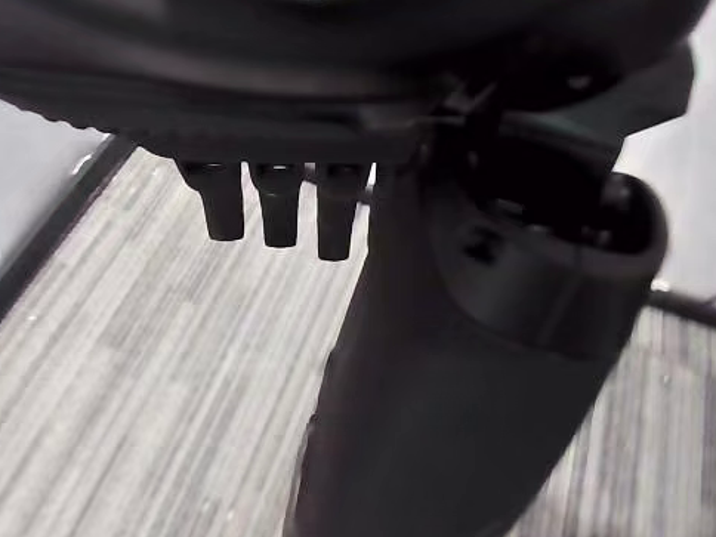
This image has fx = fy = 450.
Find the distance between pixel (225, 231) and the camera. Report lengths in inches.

5 in

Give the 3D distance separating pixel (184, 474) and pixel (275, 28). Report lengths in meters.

0.64 m

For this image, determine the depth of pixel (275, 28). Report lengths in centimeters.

4 cm

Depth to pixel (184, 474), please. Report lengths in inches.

23 in

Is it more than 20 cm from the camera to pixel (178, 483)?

yes

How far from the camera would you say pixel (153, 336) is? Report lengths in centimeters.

64 cm

